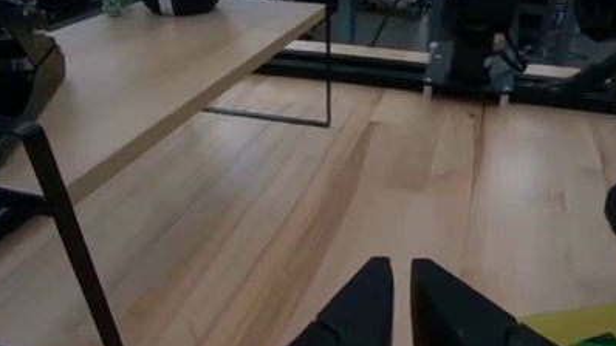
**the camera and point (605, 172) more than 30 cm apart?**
Yes.

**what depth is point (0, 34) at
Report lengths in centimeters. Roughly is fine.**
30 cm.

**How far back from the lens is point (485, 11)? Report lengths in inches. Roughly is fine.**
24 in.

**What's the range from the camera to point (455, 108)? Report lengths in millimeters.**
696 mm.

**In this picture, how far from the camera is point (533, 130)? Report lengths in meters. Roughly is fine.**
0.63 m.

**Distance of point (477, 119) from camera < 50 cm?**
No.

